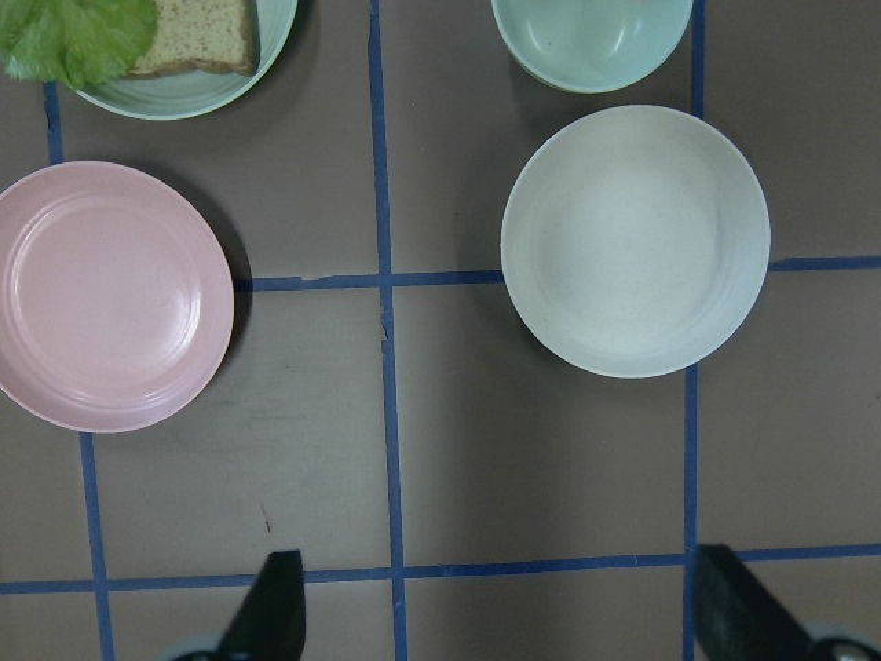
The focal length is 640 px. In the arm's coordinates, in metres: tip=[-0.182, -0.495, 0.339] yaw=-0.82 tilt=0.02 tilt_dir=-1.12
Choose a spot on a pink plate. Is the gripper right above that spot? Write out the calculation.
Pink plate: at (117, 282)
Where the gripper would land: (453, 357)
Gap right in the image ≈ -0.258 m
Gap up in the image ≈ 0.061 m
Image right, in the arm's axes = (cos(yaw), sin(yaw)) = (cos(-0.82), sin(-0.82)) = (0.682, -0.731)
Image up, in the arm's axes = (-sin(yaw), cos(yaw)) = (0.731, 0.682)
Move = gap right × image right + gap up × image up = -0.258 × (0.682, -0.731) + 0.061 × (0.731, 0.682) = (-0.131, 0.230) m
Target = tip + move = (-0.182, -0.495) + (-0.131, 0.230) = (-0.313, -0.265) m
Distance to move = √((-0.131)² + 0.230²) = 0.265 m
Lined up (within 0.02 m)? 0.265 ≥ 0.02, so no
